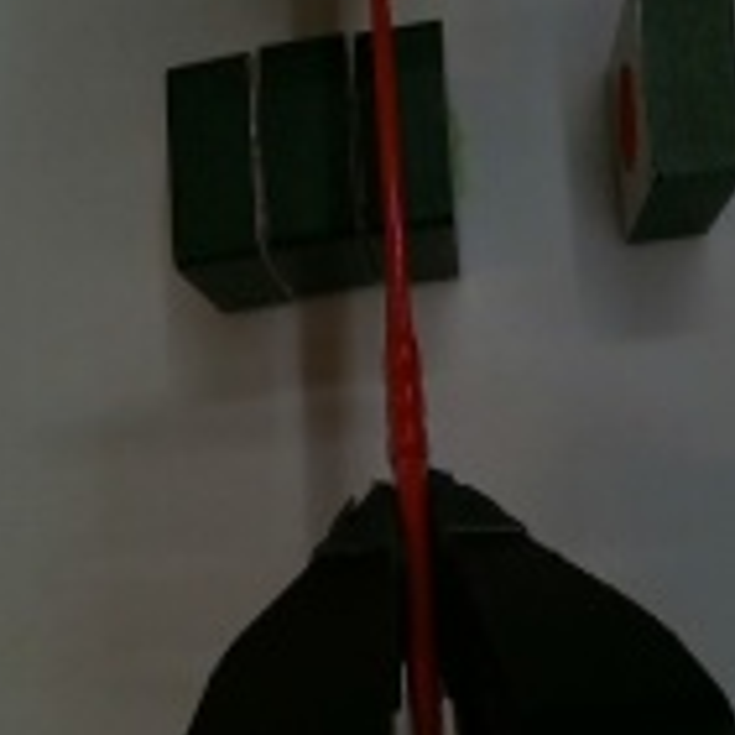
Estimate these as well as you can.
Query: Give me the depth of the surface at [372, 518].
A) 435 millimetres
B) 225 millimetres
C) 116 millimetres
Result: C) 116 millimetres
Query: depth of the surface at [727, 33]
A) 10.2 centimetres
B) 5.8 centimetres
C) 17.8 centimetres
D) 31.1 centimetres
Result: C) 17.8 centimetres
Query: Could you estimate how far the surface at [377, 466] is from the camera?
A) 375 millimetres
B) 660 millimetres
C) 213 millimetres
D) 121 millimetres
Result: C) 213 millimetres
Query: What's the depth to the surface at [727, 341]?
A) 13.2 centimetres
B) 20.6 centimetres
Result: B) 20.6 centimetres
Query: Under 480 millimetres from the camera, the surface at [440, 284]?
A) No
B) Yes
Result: B) Yes
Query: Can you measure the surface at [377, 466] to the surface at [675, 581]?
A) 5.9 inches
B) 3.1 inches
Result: B) 3.1 inches
